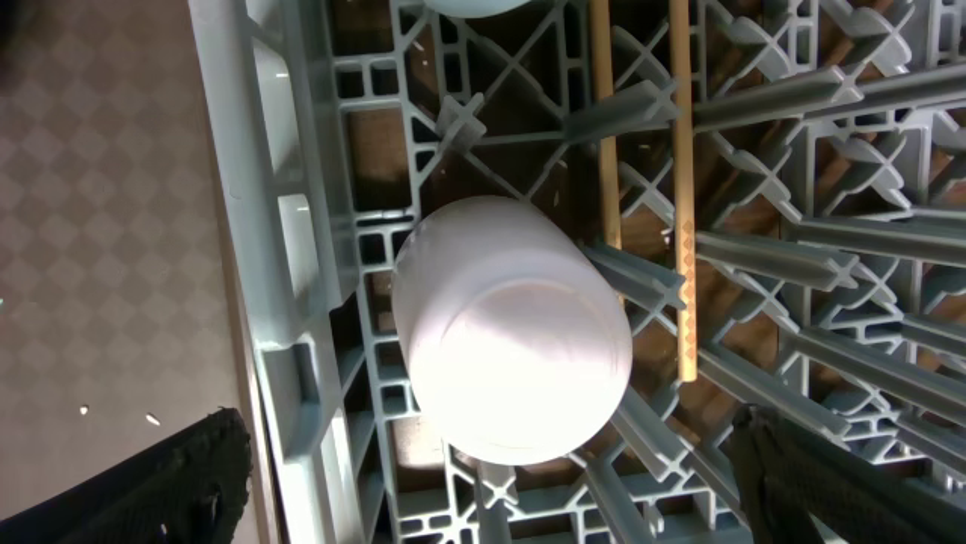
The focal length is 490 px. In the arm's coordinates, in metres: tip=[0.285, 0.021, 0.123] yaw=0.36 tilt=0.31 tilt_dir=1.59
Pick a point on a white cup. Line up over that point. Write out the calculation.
White cup: pixel (510, 319)
Spot straight below the gripper: (467, 399)
Offset right in the image ≈ 0.011 m
Offset up in the image ≈ 0.020 m
Image right, in the arm's axes = (cos(yaw), sin(yaw)) = (cos(0.36), sin(0.36)) = (0.936, 0.352)
Image up, in the arm's axes = (-sin(yaw), cos(yaw)) = (-0.352, 0.936)
Move = offset right · image right + offset up · image up = 0.011 · (0.936, 0.352) + 0.020 · (-0.352, 0.936) = (0.003, 0.023) m
Goal = tip + move = (0.285, 0.021) + (0.003, 0.023) = (0.288, 0.044) m
Distance to move = √(0.003² + 0.023²) = 0.023 m
Lined up before moving (within 0.02 m)? 0.023 ≥ 0.02, so no
